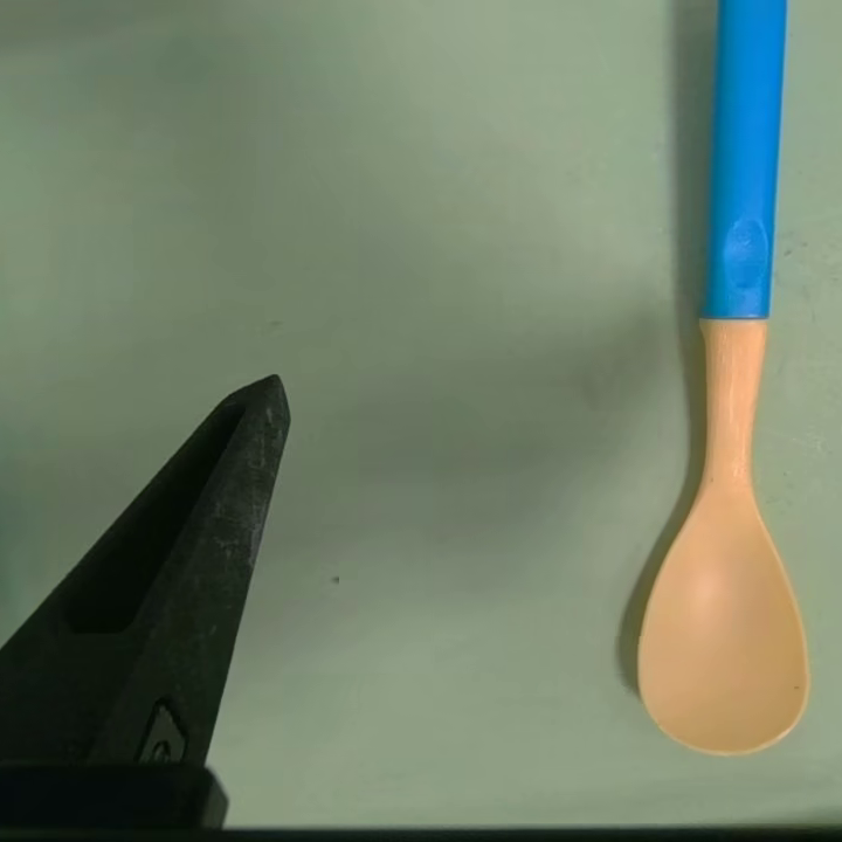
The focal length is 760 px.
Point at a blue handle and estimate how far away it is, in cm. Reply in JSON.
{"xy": [749, 249], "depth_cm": 16.2}
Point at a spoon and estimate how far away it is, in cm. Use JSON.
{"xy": [723, 658], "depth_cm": 18.1}
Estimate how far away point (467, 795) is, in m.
0.196
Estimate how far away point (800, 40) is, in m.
0.171
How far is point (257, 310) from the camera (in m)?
0.184
